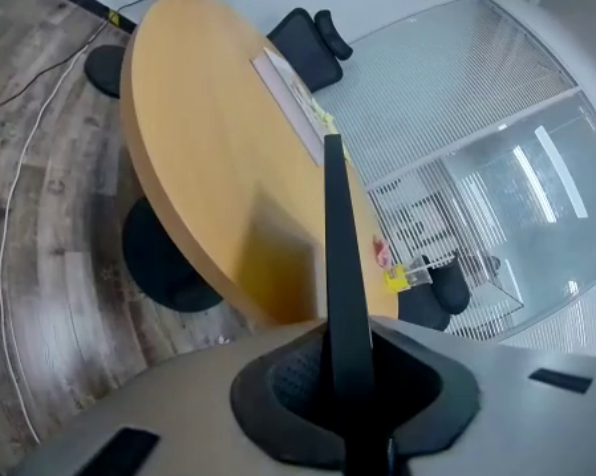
What's the camera's distance to the surface at (x=356, y=92)? No need to be exact.
Answer: 1057 mm
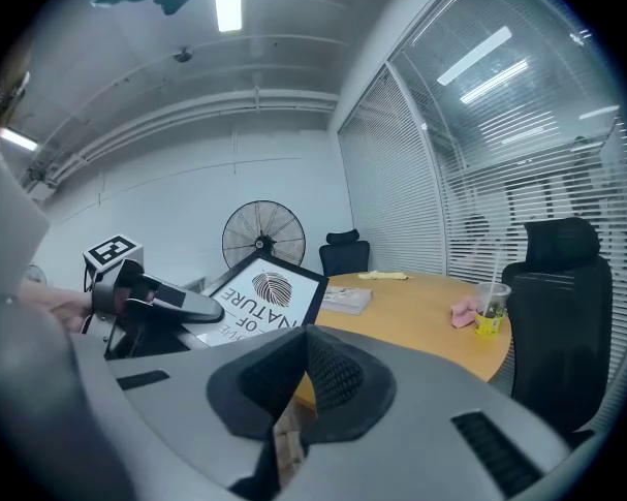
What's the camera's distance to the surface at (x=323, y=205)? No need to be exact.
Answer: 1964 mm
